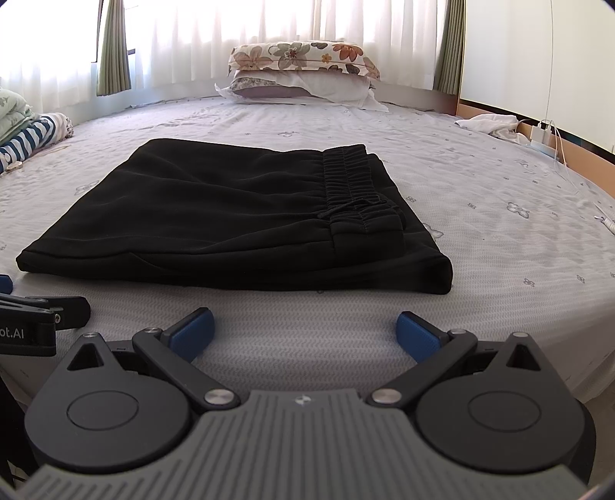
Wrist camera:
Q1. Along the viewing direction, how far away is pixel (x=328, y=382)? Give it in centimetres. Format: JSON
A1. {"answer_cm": 11.7}

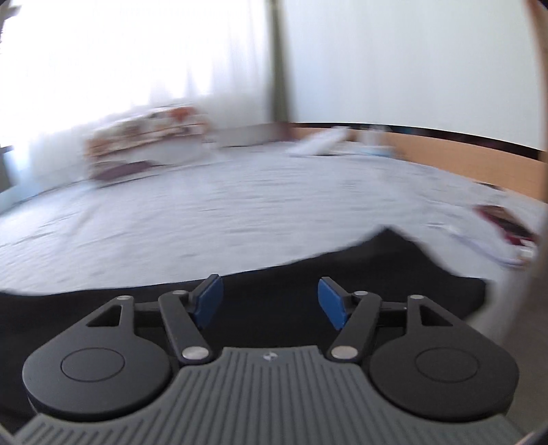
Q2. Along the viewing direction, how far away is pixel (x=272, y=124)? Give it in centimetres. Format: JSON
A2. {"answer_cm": 178.2}

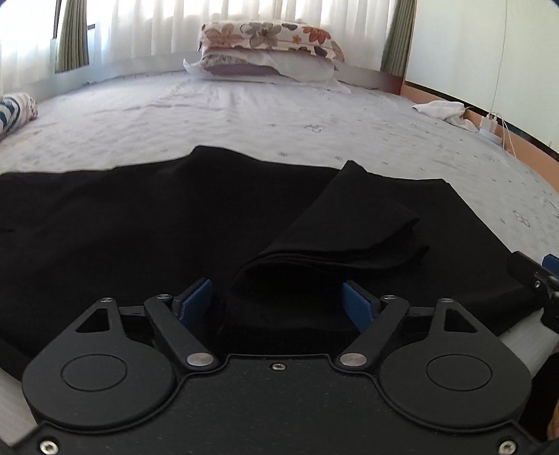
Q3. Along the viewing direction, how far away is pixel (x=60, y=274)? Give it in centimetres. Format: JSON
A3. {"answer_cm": 12.1}

